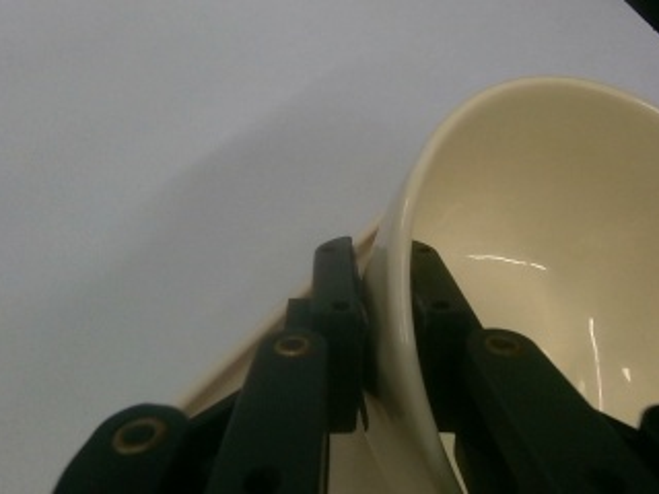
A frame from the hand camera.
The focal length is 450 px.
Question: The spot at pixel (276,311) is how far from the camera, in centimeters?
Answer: 12.7 centimeters

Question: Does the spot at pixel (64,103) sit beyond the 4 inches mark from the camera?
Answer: yes

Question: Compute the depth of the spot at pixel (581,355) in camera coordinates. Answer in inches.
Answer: 5.1 inches

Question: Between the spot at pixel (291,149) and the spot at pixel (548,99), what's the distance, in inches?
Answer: 3.1 inches

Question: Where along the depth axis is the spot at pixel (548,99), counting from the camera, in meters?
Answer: 0.096 meters

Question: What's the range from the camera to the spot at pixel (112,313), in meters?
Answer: 0.113 meters

